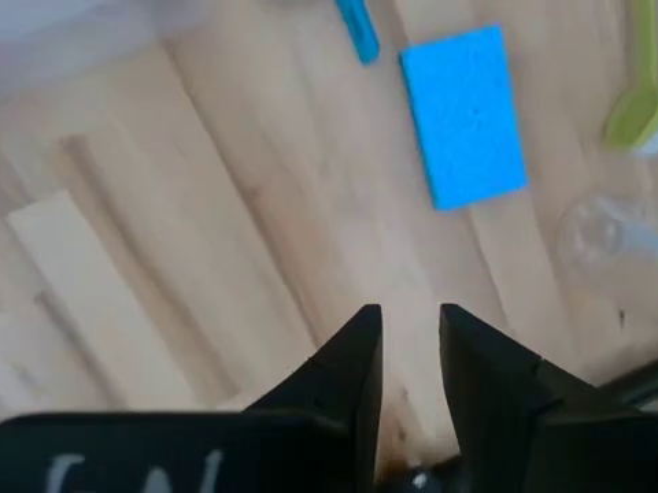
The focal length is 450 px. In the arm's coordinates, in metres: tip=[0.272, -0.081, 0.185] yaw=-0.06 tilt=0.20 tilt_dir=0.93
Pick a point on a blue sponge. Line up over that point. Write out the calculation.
Blue sponge: pixel (457, 74)
Going straight down, the gripper lands at: (357, 227)
Gap right in the image ≈ 0.061 m
Gap up in the image ≈ 0.097 m
Image right, in the arm's axes = (cos(yaw), sin(yaw)) = (cos(-0.06), sin(-0.06)) = (0.998, -0.060)
Image up, in the arm's axes = (-sin(yaw), cos(yaw)) = (0.060, 0.998)
Move = gap right * image right + gap up * image up = 0.061 * (0.998, -0.060) + 0.097 * (0.060, 0.998) = (0.067, 0.093) m
Goal = tip + move = (0.272, -0.081) + (0.067, 0.093) = (0.339, 0.012) m
Length of the move = sqrt(0.067^2 + 0.093^2) = 0.115 m
Lined up to begin with (within 0.02 m)? 0.115 >= 0.02, so no
